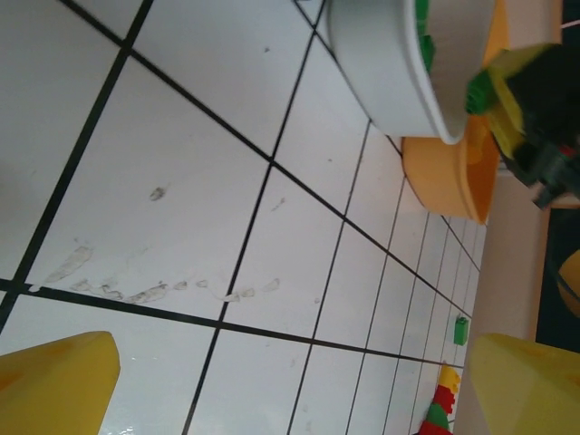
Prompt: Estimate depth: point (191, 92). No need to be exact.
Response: Estimated at 17 cm.

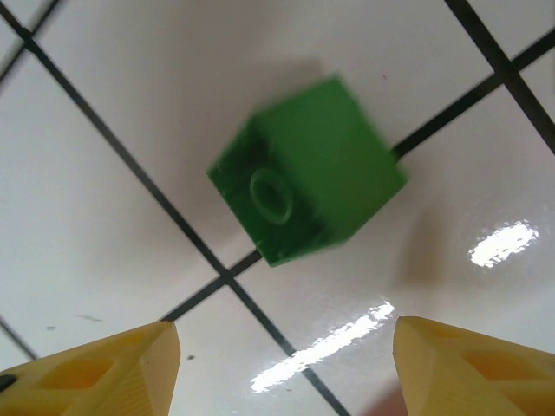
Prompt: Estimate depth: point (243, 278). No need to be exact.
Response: Estimated at 12 cm.

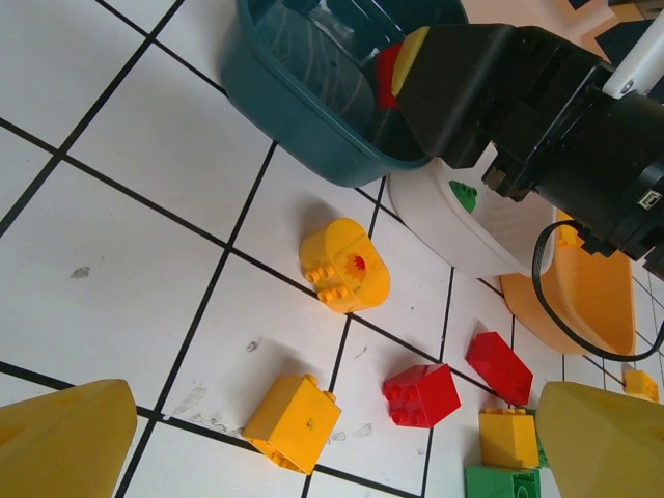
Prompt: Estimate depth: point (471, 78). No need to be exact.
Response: Estimated at 17 cm.

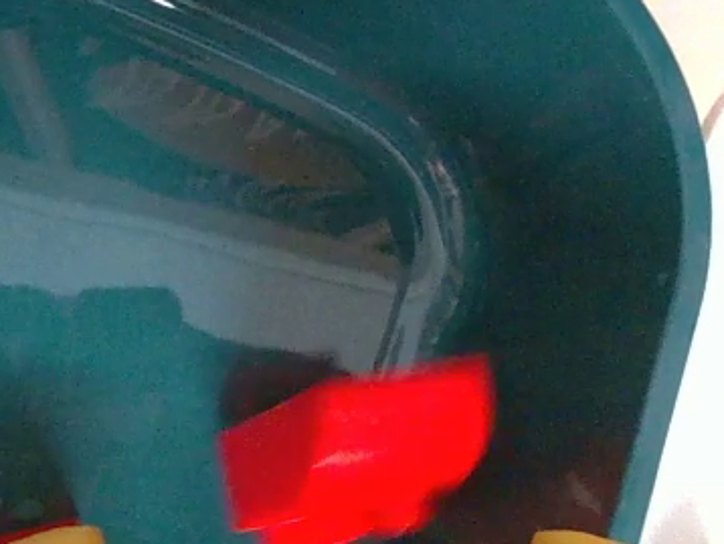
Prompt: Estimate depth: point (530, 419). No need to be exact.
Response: Estimated at 15 cm.

